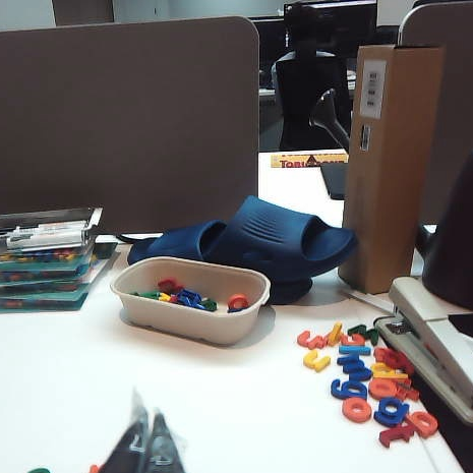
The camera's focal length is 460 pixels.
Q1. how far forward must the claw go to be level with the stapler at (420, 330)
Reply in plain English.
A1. Along the gripper's pointing direction, the stapler at (420, 330) lies ahead of the fingertips by 11.1 in.

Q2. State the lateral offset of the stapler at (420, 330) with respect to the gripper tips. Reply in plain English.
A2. Lining my fingers up with the stapler at (420, 330) takes a sideways move of 8.8 in right.

